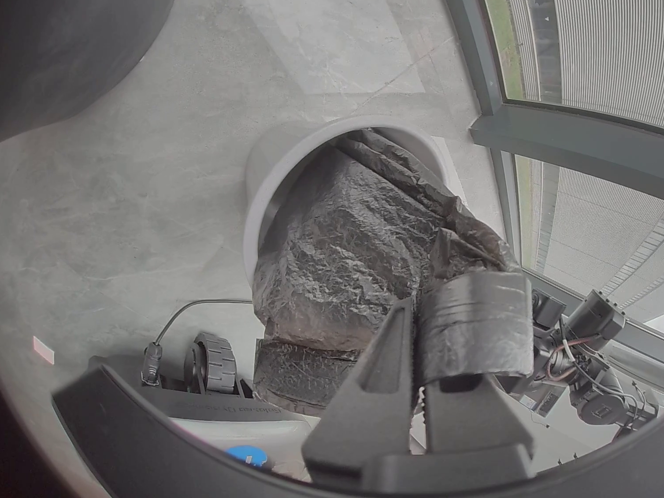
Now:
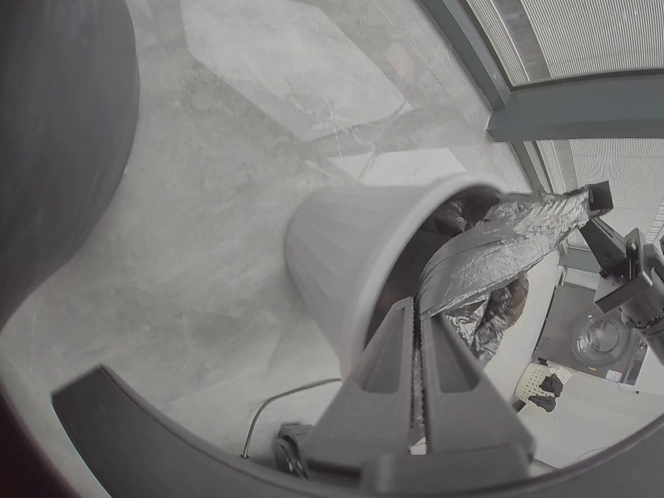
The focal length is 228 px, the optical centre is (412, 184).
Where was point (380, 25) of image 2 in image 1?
[397, 4]
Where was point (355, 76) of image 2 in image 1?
[359, 41]
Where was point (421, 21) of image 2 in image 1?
[438, 13]
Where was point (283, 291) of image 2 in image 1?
[238, 203]
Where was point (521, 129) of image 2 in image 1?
[502, 138]
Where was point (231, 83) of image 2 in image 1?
[252, 15]
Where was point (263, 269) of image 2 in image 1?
[227, 178]
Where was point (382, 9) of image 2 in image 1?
out of view
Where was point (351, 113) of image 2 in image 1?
[345, 71]
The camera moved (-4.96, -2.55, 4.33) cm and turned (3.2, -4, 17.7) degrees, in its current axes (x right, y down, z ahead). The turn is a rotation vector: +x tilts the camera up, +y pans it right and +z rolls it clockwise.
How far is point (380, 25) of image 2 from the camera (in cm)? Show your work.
Same point in image 1: (397, 4)
Lens distortion: too large to triangulate
Depth by eye ~ 36.3 cm
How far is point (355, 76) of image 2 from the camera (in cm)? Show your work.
Same point in image 1: (359, 41)
Lens distortion: too large to triangulate
Depth by eye ~ 34.4 cm
